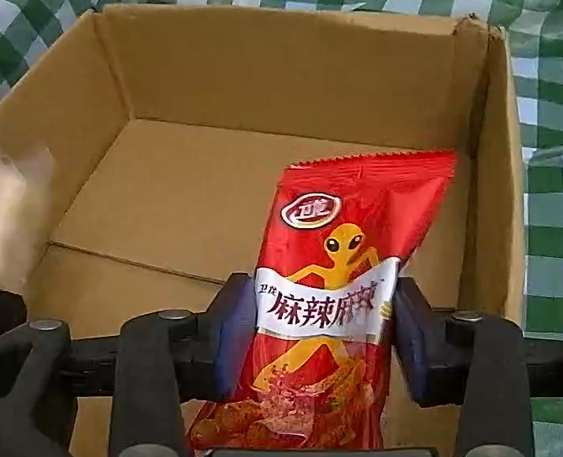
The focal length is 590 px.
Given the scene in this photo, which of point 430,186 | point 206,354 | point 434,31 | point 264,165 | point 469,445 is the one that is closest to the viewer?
point 469,445

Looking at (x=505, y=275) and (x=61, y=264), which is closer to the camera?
(x=505, y=275)

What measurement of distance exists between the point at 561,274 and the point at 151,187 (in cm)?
26.9

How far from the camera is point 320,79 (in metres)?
0.365

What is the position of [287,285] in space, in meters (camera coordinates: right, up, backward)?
(0.001, -0.014, -0.139)

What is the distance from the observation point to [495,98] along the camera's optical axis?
29.2 centimetres

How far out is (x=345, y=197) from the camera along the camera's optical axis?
0.508ft

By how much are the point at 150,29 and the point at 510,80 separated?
23.4 cm

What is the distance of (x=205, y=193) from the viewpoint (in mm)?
381

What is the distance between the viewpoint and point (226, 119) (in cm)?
41.4

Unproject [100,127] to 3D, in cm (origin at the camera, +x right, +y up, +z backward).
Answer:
(-13.0, 6.9, -40.3)

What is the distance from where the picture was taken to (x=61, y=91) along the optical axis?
0.355 m

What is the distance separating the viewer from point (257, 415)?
12.0 cm

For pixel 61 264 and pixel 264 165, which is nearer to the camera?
pixel 61 264

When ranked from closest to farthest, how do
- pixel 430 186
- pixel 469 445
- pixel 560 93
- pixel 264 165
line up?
pixel 469 445 → pixel 430 186 → pixel 264 165 → pixel 560 93

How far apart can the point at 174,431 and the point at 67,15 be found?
49.8 centimetres

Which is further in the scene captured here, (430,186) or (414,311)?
(430,186)

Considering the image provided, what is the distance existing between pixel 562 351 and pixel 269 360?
0.062m

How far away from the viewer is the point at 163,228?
0.364 meters

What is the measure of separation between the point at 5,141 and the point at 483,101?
0.283 meters

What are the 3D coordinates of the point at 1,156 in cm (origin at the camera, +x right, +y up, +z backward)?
(-16.1, 3.7, -31.1)

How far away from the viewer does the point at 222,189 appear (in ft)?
1.251

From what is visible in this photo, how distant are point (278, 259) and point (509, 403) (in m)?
0.083
